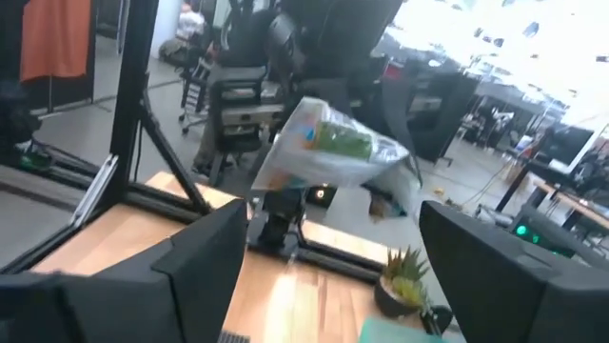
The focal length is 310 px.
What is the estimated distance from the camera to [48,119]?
254.5 cm

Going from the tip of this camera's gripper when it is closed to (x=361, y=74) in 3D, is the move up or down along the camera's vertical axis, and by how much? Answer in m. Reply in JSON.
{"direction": "up", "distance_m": 0.086}

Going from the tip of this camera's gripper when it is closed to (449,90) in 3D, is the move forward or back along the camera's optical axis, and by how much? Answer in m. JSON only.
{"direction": "forward", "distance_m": 0.130}

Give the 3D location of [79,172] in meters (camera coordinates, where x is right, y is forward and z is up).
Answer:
(-0.509, 0.693, -0.008)

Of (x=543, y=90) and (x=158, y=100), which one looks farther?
(x=543, y=90)

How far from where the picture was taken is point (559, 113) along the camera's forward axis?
4.124 meters

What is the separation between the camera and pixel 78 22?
262.7 cm

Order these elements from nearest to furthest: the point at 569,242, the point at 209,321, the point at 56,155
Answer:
1. the point at 209,321
2. the point at 56,155
3. the point at 569,242

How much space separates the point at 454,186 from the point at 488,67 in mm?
1851

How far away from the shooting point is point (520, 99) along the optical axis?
4.450m

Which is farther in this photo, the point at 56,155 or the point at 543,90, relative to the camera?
the point at 543,90

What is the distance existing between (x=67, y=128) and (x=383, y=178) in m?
3.134

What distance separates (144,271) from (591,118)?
4.898 meters

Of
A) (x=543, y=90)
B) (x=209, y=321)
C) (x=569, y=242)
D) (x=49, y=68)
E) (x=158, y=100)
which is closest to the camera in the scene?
(x=209, y=321)

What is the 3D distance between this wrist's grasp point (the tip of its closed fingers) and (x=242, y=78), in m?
0.124

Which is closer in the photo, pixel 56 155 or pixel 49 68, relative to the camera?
pixel 56 155

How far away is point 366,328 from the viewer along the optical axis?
1.694 feet

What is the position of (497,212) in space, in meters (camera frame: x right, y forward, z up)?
(2.507, 3.969, -0.561)

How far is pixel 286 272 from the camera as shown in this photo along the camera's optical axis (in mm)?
661

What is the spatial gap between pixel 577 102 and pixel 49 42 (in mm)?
5842

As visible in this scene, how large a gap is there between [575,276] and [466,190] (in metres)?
5.252

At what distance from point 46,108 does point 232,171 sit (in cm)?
167.9

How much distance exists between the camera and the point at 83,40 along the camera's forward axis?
275.6 centimetres

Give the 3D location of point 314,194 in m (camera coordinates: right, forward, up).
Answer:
(0.101, 2.913, -0.237)

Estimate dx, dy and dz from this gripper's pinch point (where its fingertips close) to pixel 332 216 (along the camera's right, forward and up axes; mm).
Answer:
(254, 2736, -415)

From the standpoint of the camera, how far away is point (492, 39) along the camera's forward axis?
14.493 ft

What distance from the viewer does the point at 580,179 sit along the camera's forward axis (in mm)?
3252
